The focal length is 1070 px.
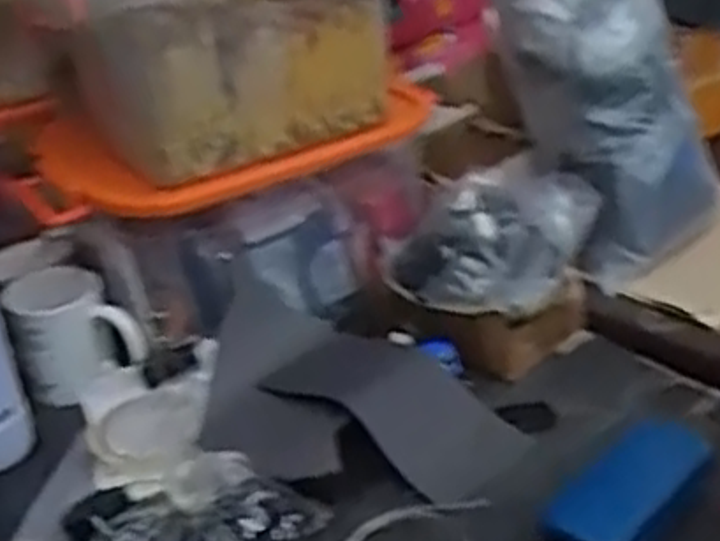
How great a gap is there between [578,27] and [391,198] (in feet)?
0.81

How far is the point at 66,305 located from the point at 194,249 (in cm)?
11.8

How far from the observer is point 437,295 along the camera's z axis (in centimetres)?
89.4

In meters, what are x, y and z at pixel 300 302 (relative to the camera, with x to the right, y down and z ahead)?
(-0.053, 0.028, 0.944)

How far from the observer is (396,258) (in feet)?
3.15

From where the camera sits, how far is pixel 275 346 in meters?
0.91

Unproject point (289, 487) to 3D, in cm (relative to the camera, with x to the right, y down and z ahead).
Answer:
(-5.0, 15.5, 76.7)

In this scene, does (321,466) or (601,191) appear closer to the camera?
(321,466)

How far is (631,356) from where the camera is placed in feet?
3.08

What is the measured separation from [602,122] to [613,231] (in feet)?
0.33

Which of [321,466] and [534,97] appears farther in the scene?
[534,97]

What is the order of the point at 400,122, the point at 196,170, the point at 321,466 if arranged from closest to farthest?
the point at 321,466
the point at 196,170
the point at 400,122

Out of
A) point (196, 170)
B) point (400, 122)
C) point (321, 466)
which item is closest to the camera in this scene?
point (321, 466)

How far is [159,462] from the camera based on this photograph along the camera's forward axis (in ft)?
2.65

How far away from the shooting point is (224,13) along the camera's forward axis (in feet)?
2.80

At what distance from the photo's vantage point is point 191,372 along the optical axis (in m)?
0.89

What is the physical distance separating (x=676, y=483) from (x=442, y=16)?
2.444 feet

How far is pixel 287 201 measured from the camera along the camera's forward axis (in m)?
0.92

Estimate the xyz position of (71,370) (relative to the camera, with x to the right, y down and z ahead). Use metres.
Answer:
(-0.246, 0.086, 0.919)

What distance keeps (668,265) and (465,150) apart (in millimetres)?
277

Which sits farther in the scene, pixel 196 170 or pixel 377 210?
pixel 377 210

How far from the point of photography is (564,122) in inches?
40.91

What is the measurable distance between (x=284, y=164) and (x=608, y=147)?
0.977ft
